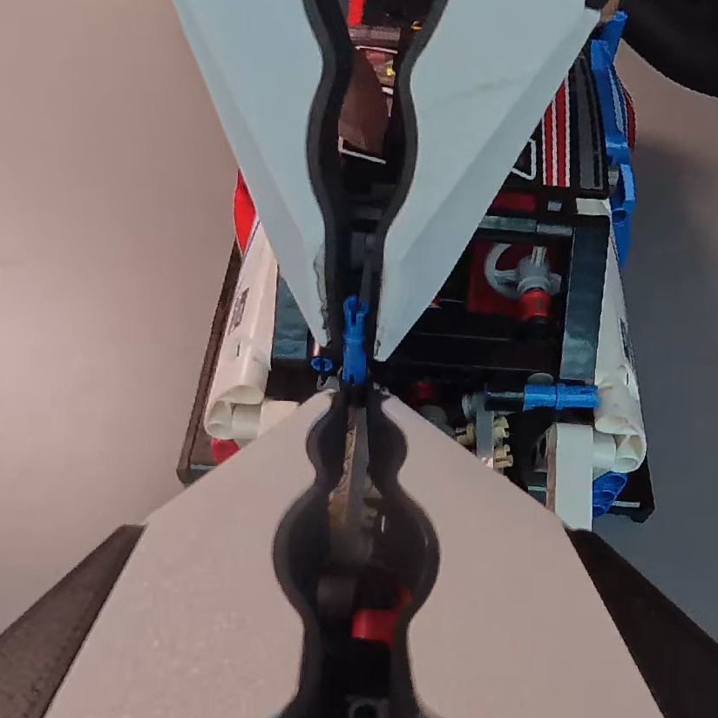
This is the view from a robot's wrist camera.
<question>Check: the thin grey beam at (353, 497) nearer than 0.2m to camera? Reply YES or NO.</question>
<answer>YES</answer>
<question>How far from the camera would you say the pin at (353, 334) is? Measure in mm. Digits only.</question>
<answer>136</answer>
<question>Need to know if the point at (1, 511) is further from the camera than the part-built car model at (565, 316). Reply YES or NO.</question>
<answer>YES</answer>
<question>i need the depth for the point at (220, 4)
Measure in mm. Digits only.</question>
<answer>111</answer>
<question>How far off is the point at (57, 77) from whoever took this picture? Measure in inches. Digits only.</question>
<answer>12.3</answer>
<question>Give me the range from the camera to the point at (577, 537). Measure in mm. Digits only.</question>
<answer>92</answer>
